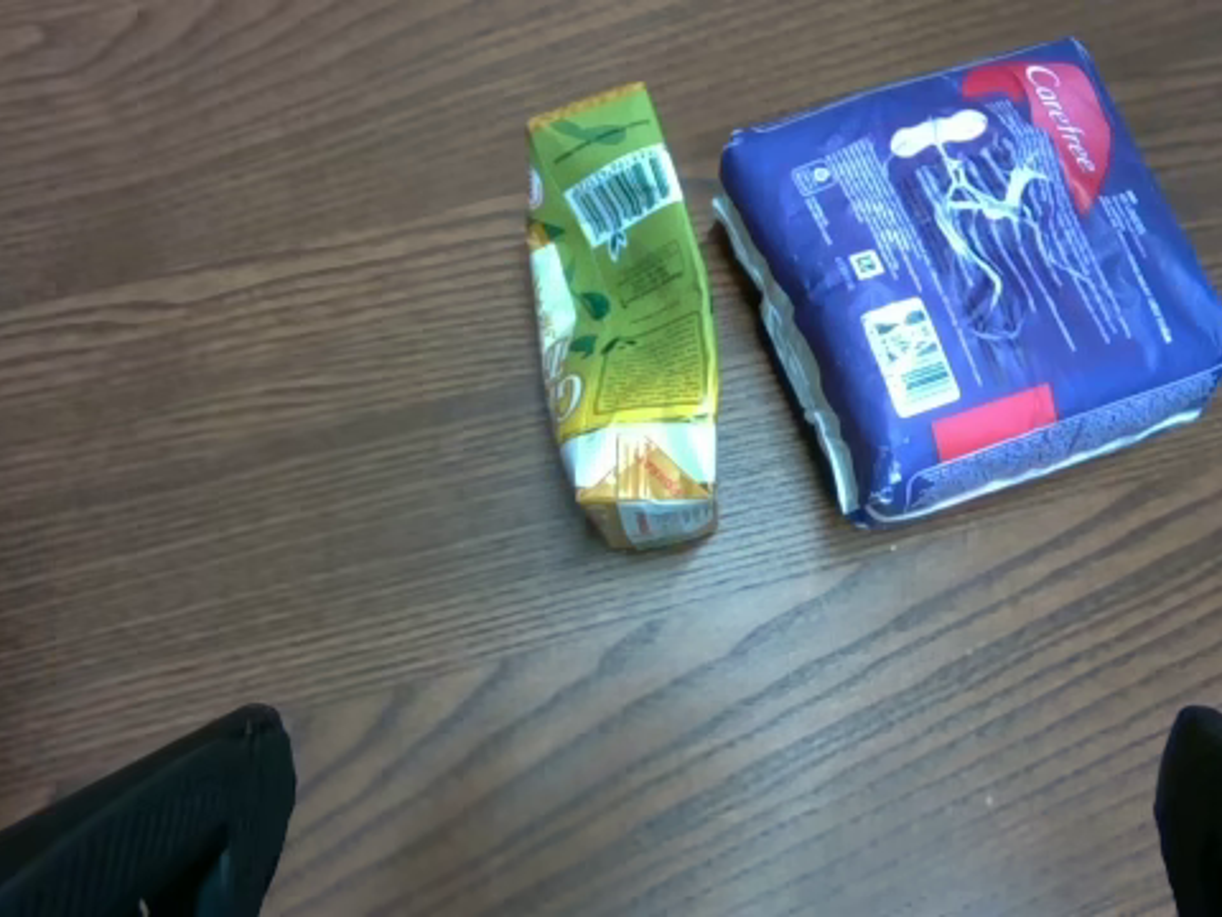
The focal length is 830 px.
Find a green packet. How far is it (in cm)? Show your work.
Pixel: (619, 278)
Endpoints: (599, 96), (651, 546)
Span in pixels = √((651 − 599)² + (546 − 96)²) = 453 px
True span ≈ 13.6 cm
Depth = focal length × true span / span in pixels = 830 × 13.6 / 453 = 24.9 cm
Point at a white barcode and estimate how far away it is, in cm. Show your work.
Pixel: (902, 334)
Endpoints: (889, 303), (930, 408)
Span in pixels = √((930 − 889)² + (408 − 303)²) = 113 px
True span ≈ 3.2 cm
Depth = focal length × true span / span in pixels = 830 × 3.2 / 113 = 23.5 cm
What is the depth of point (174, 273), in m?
0.292
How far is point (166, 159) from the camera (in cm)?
30.5
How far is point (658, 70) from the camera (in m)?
0.326
